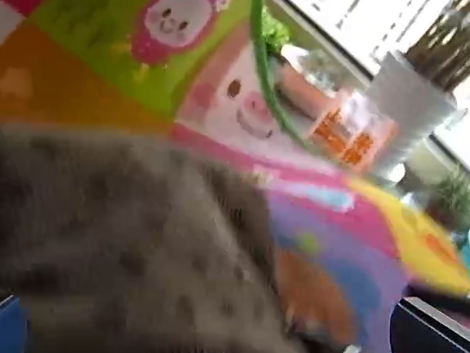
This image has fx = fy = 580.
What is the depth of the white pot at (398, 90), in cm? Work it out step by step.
Physical span ≈ 25.3 cm
Edge pixels: (372, 83), (420, 141)
Span in pixels = √((420 − 372)² + (141 − 83)²) = 75 px
Depth = focal length × physical span ÷ span in pixels = 580 × 25.3 ÷ 75 = 195.7 cm
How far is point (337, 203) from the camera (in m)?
0.466
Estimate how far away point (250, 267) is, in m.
0.234
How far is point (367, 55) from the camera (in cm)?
242.9
